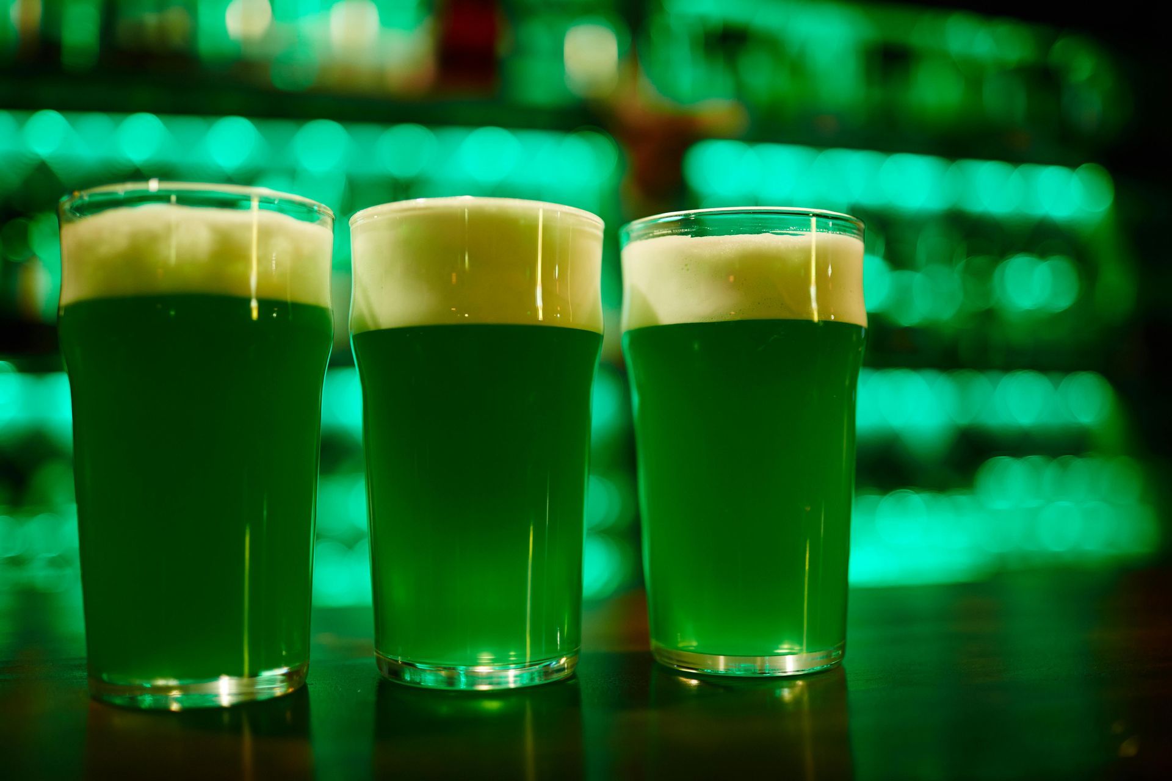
Seen from the camera, the glass base at (197, 690) lies at a depth of 41.8cm.
The real-world width of the pint glass at (195, 434) is close to 7.2cm.
A ruler laid along the pint glass at (195, 434) would read about 15.5cm.
